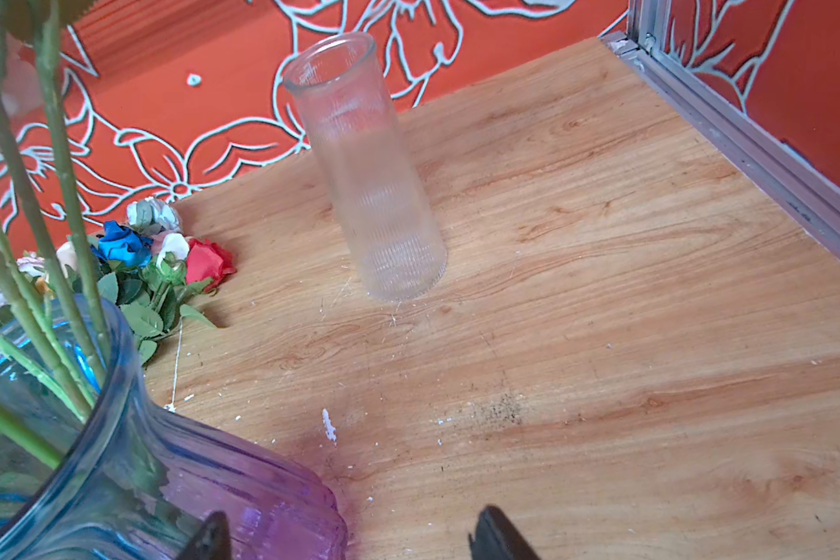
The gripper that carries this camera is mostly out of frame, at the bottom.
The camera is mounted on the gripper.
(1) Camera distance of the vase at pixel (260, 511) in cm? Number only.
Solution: 21.9
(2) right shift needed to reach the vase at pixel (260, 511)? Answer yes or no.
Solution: No.
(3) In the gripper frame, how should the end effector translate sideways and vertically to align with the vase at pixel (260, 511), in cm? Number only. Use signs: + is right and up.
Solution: -4.6, -10.9
